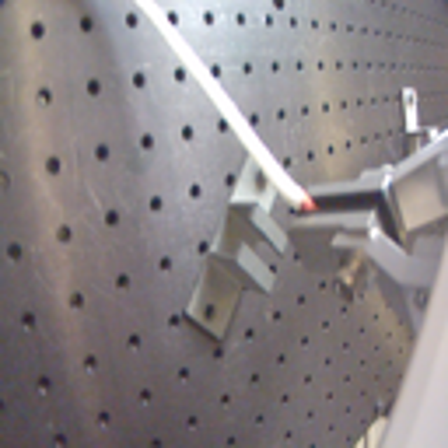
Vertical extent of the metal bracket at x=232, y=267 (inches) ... 1.1
